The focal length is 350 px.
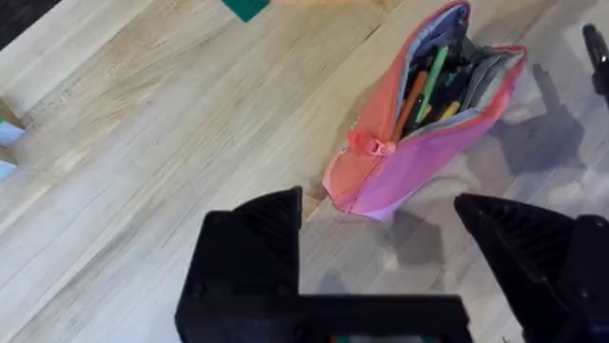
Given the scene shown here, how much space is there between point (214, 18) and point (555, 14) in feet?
1.344

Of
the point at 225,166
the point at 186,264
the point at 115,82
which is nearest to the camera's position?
the point at 186,264

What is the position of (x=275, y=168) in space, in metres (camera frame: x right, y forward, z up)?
(-0.029, 0.377, 0.008)

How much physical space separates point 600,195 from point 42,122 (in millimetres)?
617

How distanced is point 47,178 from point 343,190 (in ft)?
1.060

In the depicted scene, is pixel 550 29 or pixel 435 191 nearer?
pixel 435 191

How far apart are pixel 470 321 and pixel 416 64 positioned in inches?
10.29

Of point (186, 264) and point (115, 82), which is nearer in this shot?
point (186, 264)

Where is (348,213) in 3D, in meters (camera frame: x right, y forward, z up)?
(0.049, 0.364, -0.040)

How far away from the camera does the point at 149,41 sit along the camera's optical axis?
417 mm

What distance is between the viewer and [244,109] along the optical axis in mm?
394

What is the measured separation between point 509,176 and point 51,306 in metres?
0.491

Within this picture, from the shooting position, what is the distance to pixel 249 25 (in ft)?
1.375

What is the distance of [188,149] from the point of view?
0.384m

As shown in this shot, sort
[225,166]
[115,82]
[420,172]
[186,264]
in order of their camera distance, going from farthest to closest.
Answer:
[115,82]
[225,166]
[186,264]
[420,172]

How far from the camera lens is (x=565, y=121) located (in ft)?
1.259

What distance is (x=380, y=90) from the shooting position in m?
0.303

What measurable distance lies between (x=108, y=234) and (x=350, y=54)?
0.333 metres

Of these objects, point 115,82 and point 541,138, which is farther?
point 115,82

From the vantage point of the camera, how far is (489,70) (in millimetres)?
335

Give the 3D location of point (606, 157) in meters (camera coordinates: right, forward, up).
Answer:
(0.329, 0.374, 0.019)

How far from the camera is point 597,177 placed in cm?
36.9

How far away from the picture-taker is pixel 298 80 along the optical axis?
401mm
